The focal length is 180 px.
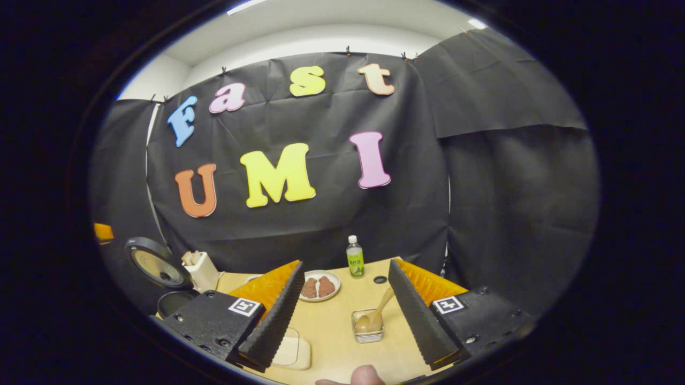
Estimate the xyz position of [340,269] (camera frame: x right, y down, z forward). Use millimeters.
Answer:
(-13, 376, 710)

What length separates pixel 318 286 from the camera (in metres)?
0.585

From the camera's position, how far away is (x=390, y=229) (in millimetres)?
881

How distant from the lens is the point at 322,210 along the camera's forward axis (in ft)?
2.684

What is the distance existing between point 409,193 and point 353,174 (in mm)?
336

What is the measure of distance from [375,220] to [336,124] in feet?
1.958

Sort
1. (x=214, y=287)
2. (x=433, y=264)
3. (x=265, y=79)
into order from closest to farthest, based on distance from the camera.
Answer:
(x=214, y=287) < (x=265, y=79) < (x=433, y=264)

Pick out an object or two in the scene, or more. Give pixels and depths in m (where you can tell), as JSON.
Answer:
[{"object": "green bottle", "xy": [354, 256], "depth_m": 0.608}, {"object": "lid", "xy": [155, 264]}, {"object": "wooden table", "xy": [342, 310], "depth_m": 0.444}, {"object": "plate", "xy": [320, 286], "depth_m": 0.579}, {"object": "small square dish", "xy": [368, 334]}, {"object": "white chopstick holder", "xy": [202, 270]}]

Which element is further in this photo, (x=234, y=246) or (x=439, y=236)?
(x=439, y=236)

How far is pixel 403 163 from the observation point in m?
0.869

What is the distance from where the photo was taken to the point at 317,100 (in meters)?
0.787

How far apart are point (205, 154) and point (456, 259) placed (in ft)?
5.295

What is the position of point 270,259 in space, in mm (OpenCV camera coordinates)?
(-377, 376, 779)

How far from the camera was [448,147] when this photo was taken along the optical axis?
80.6 cm

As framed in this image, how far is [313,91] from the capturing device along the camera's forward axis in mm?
780

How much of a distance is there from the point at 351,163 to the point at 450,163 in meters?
0.570

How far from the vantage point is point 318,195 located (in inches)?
32.14

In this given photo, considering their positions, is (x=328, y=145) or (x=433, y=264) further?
(x=433, y=264)
